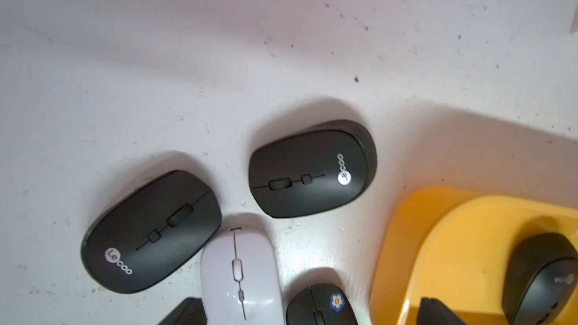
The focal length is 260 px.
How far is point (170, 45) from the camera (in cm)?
17.9
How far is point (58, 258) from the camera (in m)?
0.194
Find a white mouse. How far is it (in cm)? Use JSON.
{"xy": [243, 307], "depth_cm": 19.7}
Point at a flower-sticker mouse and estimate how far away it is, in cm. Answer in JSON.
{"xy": [337, 300], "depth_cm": 21.8}
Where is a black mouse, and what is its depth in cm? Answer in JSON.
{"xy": [144, 238], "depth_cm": 17.2}
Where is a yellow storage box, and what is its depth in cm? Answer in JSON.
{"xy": [454, 233], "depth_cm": 24.0}
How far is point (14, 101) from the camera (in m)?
0.171
